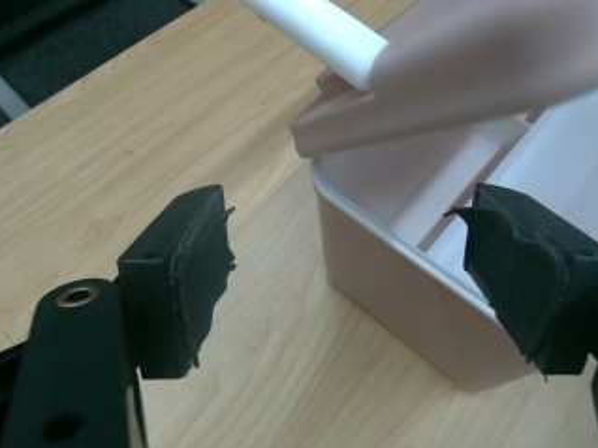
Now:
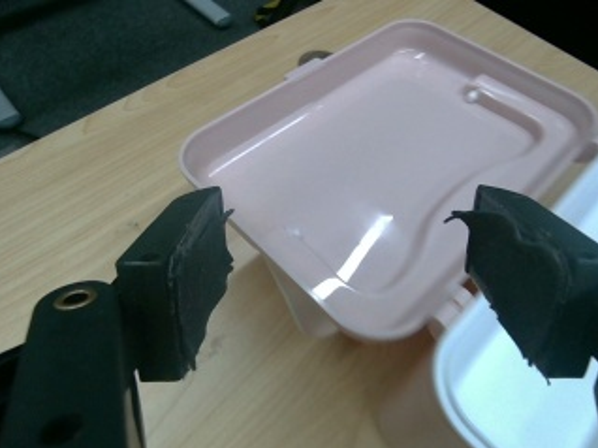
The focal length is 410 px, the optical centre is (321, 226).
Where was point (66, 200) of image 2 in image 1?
[73, 140]
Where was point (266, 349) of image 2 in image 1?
[235, 227]
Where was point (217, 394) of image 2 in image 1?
hidden
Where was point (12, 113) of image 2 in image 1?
hidden
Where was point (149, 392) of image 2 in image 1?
hidden
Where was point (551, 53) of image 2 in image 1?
out of view
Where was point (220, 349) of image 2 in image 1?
hidden
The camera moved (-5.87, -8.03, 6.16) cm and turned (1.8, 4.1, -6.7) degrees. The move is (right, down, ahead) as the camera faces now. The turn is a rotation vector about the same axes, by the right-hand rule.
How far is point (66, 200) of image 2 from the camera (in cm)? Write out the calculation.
Match in image 1: (73, 140)
Lens distortion: small
With the camera's turn undone = (73, 140) rotated by (-1.8, -4.1, 6.7) degrees = (45, 119)
Disparity in y = 119 − 200 = -81 px
Pixels from centre = 119 − 226 = -107 px
Depth = (focal length × move down − pixels from centre × move ahead) ÷ disparity = (410 × (-8.03) − (-107) × 6.16) ÷ (-81) = (-3292.3 − (-659.12)) ÷ (-81) = -2633.18 ÷ (-81) = 32.5 cm
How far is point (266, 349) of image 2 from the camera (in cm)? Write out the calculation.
Match in image 1: (235, 227)
Lens distortion: small
With the camera's turn undone = (235, 227) rotated by (-1.8, -4.1, 6.7) degrees = (204, 228)
Disparity in y = 228 − 349 = -121 px
Pixels from centre = 228 − 226 = 2 px
Depth = (focal length × move down − pixels from centre × move ahead) ÷ disparity = (410 × (-8.03) − 2 × 6.16) ÷ (-121) = (-3292.3 − 12.32) ÷ (-121) = -3304.62 ÷ (-121) = 27.3 cm
